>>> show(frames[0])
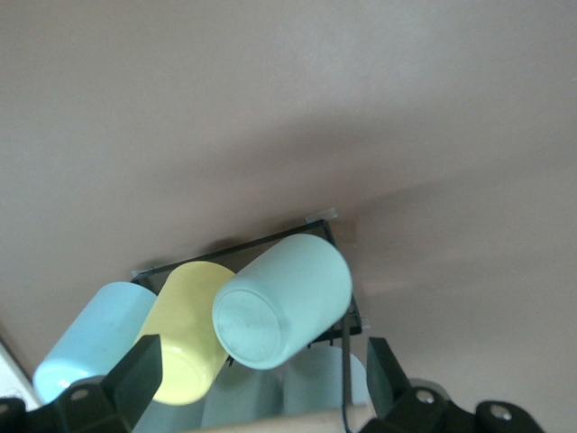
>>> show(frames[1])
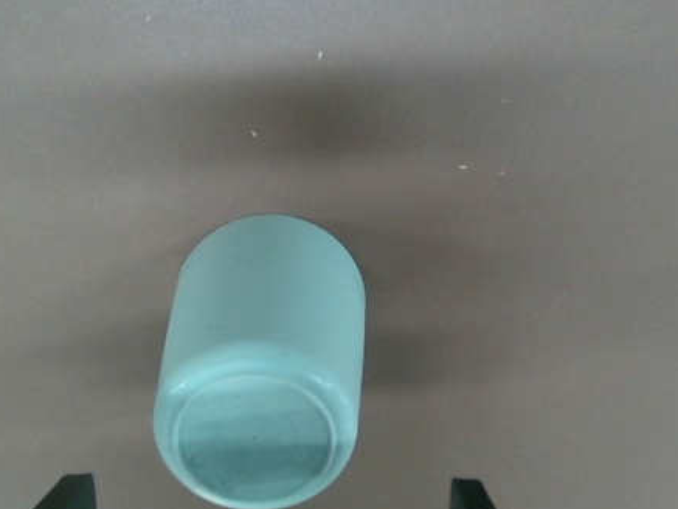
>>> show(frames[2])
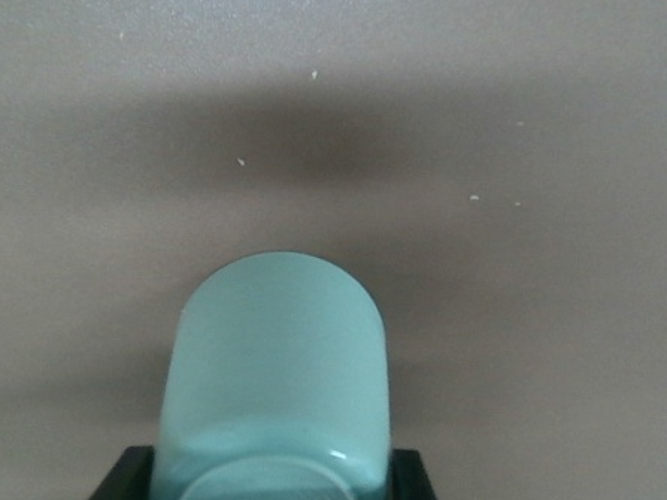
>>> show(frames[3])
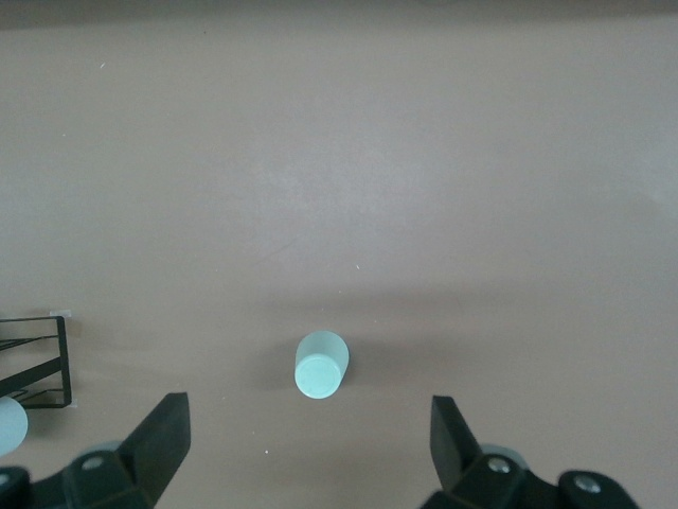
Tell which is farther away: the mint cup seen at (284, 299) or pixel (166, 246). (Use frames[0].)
pixel (166, 246)
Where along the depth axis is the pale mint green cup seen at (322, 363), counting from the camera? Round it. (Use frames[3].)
approx. 50 cm
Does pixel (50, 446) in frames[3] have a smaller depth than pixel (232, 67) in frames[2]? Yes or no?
no
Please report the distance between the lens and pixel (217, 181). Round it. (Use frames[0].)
approx. 35 cm
